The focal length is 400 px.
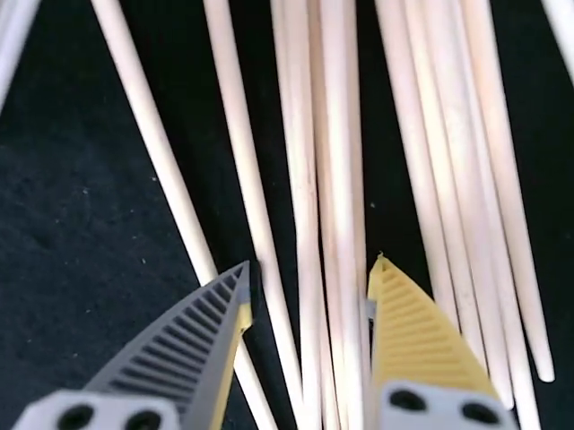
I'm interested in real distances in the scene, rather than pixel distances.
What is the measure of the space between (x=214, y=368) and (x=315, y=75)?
3.18 inches

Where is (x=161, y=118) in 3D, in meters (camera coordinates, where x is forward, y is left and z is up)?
(0.129, 0.039, 0.030)

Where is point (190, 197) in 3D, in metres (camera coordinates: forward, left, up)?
(0.135, 0.032, 0.005)

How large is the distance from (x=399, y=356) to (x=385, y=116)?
0.069m

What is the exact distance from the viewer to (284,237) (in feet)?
0.445

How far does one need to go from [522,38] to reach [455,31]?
0.066ft

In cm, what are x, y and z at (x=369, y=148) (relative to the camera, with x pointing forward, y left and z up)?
(12.6, -2.6, 2.0)

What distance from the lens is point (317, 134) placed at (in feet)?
0.398

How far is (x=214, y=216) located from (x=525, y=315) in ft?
0.352

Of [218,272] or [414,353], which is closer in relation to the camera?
[414,353]

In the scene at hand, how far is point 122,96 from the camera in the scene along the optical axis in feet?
0.416

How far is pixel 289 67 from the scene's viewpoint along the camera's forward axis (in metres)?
0.115

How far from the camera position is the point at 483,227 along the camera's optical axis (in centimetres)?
12.5

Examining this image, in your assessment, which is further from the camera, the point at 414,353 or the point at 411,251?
the point at 411,251

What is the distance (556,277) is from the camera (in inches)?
5.14

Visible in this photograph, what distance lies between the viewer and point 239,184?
5.20 inches

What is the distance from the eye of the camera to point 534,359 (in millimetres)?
138

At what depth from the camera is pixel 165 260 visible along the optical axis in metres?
0.141

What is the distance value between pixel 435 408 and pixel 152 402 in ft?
0.169

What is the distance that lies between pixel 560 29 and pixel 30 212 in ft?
0.570
